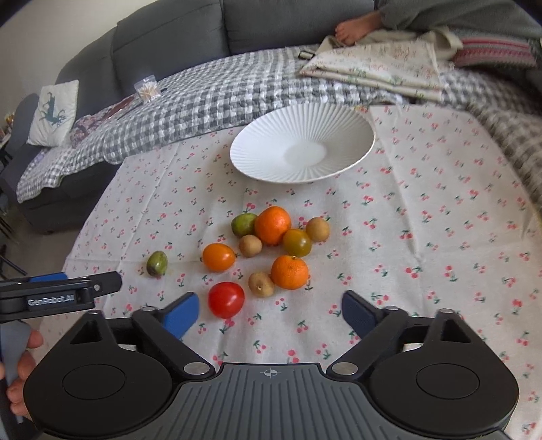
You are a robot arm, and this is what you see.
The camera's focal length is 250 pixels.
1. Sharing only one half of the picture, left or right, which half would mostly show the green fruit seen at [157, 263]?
left
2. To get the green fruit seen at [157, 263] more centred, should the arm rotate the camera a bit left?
yes
